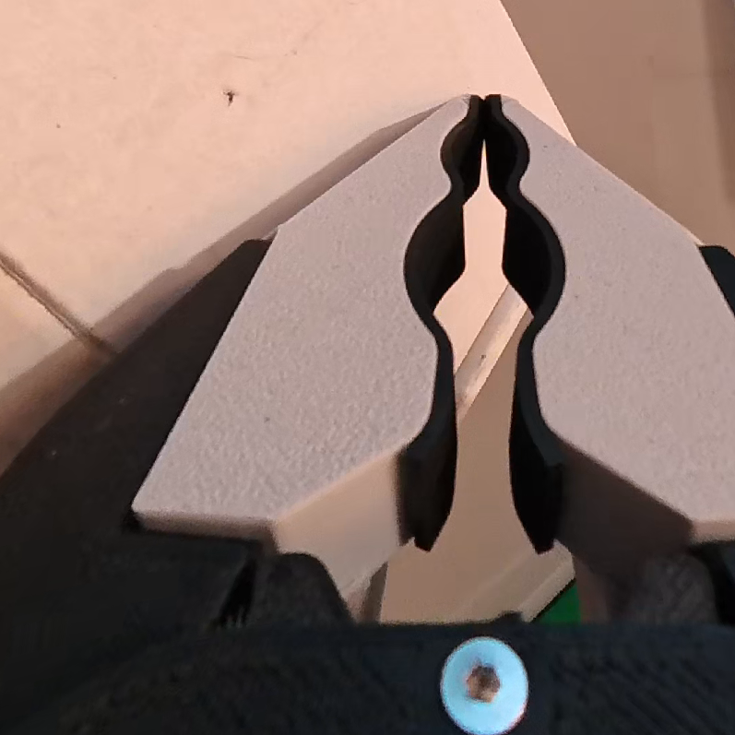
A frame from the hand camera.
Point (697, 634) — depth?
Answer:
5.6 cm.
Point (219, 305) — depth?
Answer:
8.9 cm.
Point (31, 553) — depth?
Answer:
7.2 cm.
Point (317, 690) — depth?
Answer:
5.8 cm.
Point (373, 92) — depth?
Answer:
12.7 cm.
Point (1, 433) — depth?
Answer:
10.7 cm.
